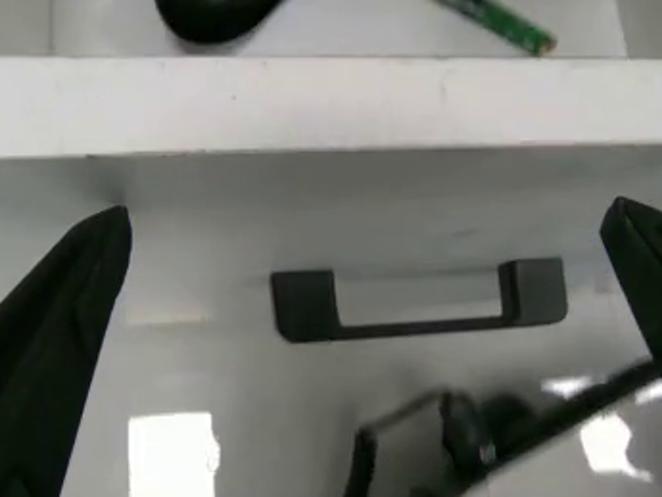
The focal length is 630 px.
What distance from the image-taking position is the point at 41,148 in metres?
0.10

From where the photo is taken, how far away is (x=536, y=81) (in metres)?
0.12

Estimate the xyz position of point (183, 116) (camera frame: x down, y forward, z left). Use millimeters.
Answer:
(-22, 103, 24)

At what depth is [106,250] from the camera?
10.7cm

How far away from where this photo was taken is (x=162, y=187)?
0.12 meters

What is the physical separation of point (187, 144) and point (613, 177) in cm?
9.0

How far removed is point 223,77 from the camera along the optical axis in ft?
0.35

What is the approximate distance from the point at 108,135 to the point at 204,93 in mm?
17

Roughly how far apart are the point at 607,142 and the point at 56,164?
97mm

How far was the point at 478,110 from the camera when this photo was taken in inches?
4.53

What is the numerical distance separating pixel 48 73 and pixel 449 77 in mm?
69

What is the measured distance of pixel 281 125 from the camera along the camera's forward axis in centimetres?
10.5

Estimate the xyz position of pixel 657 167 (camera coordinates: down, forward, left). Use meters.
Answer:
(-0.017, 0.131, -0.068)

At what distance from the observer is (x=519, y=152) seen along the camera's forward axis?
11.5cm

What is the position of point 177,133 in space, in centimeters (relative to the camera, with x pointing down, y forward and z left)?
(-1.9, 10.2, 2.5)

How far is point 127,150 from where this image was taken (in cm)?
10.1
